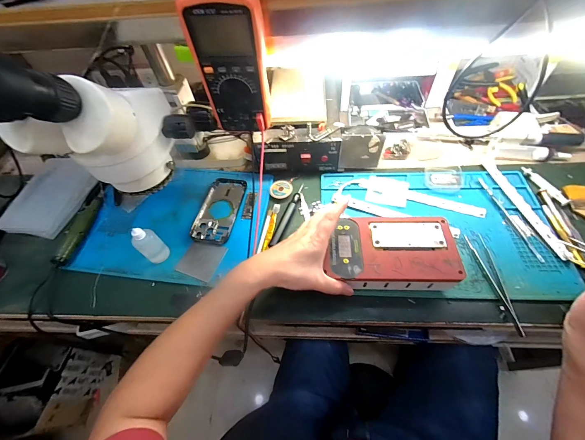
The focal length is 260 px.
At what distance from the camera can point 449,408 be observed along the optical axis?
484 millimetres

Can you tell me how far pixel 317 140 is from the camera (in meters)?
0.473

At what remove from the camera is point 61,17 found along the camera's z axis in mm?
327

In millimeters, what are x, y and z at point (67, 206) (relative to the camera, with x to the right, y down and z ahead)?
(-449, -26, 520)

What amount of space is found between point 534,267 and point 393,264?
230 millimetres

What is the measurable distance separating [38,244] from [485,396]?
2.913ft

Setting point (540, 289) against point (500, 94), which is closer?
point (540, 289)

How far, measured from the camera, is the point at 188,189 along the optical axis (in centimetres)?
53.5

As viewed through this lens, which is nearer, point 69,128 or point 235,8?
point 69,128

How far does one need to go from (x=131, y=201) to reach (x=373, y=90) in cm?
62.8

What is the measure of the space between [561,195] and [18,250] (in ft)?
3.208

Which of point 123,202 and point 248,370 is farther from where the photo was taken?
point 248,370

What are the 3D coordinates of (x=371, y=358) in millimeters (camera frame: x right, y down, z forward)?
(287, 503, 956)

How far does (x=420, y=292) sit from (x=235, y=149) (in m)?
0.446

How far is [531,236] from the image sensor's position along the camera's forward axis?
42.5 centimetres

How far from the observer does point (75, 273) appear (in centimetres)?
43.6

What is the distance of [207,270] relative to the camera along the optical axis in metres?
0.437

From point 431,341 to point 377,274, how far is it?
23.4 cm

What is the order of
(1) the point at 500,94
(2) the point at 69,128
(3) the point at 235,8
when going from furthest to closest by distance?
(1) the point at 500,94, (3) the point at 235,8, (2) the point at 69,128

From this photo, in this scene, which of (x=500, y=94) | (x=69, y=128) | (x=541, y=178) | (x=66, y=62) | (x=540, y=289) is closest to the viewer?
(x=69, y=128)

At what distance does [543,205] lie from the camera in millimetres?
456

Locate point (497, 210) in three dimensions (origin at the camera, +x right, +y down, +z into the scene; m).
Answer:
(0.356, -0.017, 0.458)

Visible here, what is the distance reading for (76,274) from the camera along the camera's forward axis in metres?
0.435
